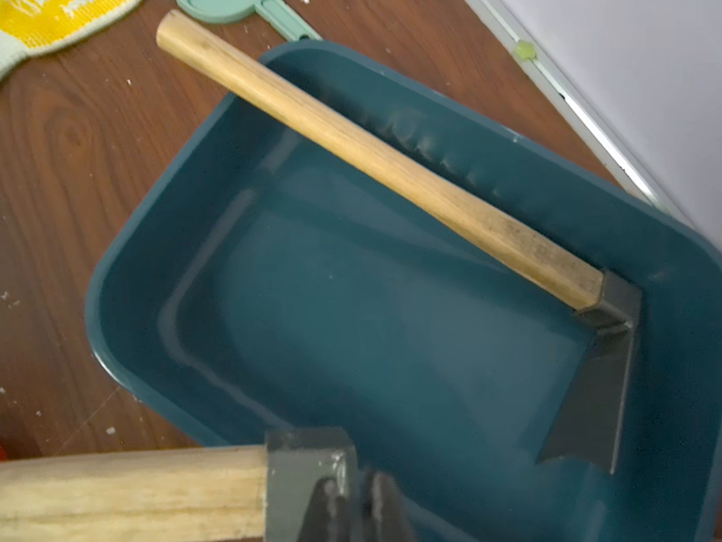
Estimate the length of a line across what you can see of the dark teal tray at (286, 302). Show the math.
Actual size ≈ 34.6 cm
Edge pixels: (176, 156), (714, 517)
Size in pixels = √((714 - 176)² + (517 - 156)²) = 648 px
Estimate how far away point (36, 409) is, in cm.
28.8
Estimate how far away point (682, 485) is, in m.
0.241
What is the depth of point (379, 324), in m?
0.320
